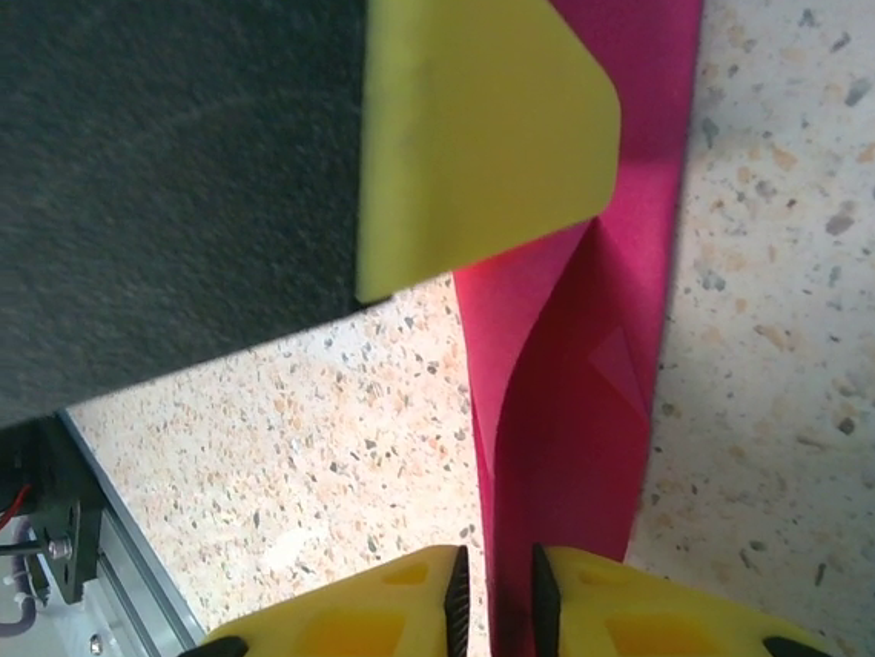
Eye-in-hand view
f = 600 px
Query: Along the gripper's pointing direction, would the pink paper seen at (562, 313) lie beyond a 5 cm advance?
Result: nope
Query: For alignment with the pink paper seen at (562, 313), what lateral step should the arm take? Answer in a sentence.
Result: The horizontal offset in the image from the tool tip to the pink paper seen at (562, 313) is 11 mm to the right.
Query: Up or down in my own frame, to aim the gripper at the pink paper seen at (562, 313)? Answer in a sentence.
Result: In the tool frame, pointing straight at the pink paper seen at (562, 313) requires the gripper to move up.
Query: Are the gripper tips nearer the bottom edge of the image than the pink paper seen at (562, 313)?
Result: Yep.
